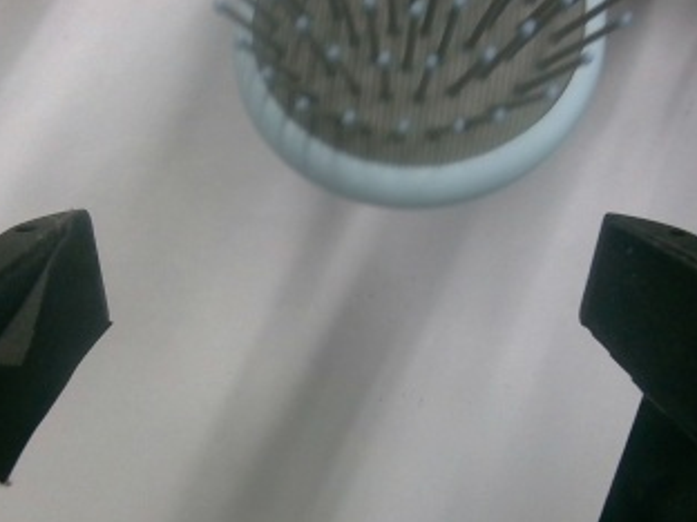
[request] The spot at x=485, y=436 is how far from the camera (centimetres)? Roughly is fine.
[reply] 16 cm
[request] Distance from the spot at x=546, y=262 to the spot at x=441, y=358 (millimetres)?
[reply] 50 mm
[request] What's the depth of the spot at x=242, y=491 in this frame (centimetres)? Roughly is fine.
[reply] 15 cm
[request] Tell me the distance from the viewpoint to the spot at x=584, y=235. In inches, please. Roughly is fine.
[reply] 7 in
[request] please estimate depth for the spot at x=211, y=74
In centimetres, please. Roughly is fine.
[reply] 16 cm
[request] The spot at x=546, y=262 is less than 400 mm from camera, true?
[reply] yes
